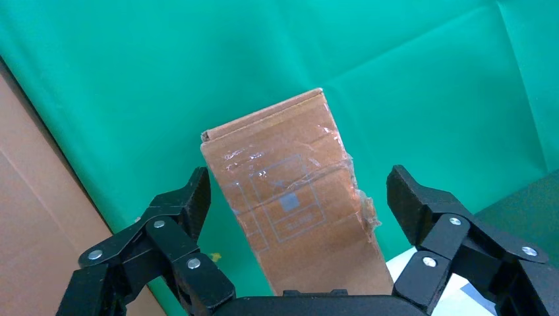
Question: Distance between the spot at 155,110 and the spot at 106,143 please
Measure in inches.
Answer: 2.6 in

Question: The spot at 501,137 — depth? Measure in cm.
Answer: 40.1 cm

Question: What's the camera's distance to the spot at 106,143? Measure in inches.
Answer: 12.5 in

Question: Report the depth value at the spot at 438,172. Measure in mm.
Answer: 397 mm

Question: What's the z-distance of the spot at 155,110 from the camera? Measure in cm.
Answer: 31.9 cm

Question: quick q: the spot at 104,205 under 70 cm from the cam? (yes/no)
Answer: yes

